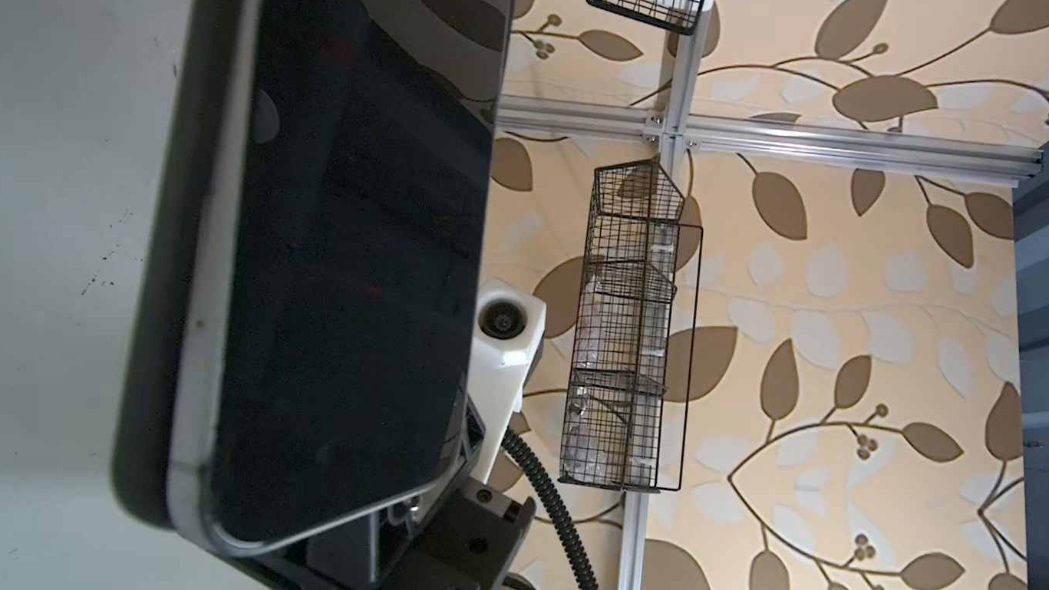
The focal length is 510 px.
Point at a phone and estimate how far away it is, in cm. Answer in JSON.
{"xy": [293, 422], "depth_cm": 8.7}
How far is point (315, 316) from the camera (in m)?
0.088
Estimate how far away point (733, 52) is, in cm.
64.7
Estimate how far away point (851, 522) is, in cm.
69.4
